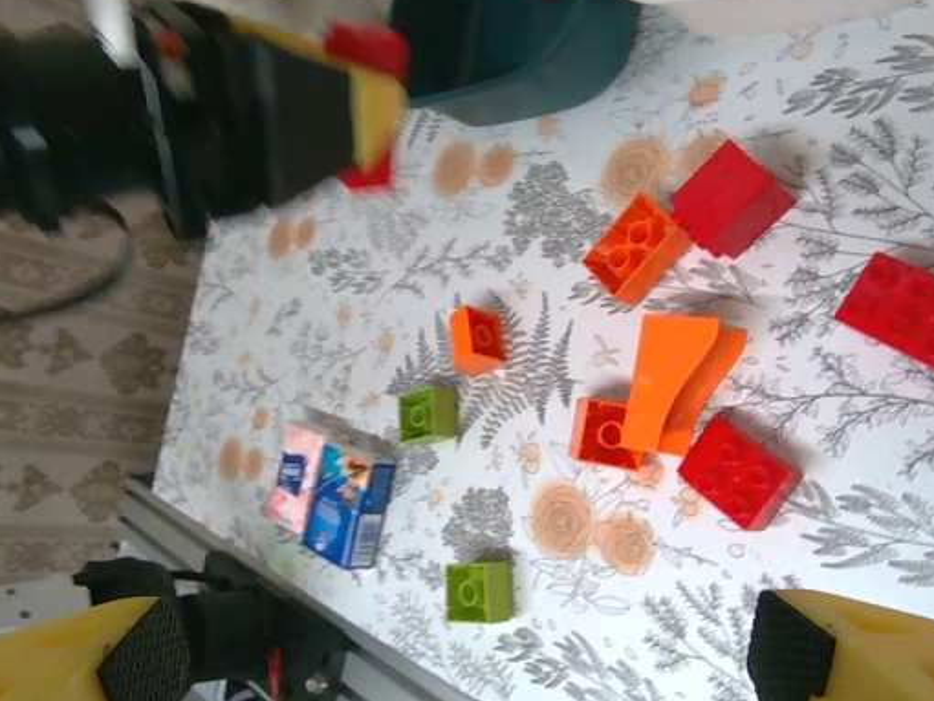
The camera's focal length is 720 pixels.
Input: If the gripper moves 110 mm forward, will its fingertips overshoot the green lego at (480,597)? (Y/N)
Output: N
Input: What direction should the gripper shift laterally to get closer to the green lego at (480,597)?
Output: Right
